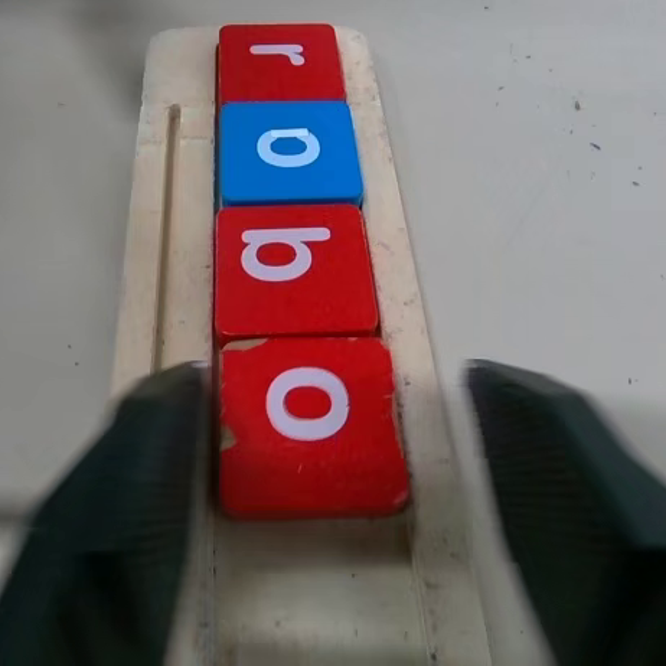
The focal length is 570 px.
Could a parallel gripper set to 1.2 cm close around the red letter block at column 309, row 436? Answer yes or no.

no

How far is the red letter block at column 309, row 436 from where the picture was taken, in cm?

approx. 9.2 cm

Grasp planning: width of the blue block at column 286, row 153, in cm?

approx. 3.1 cm

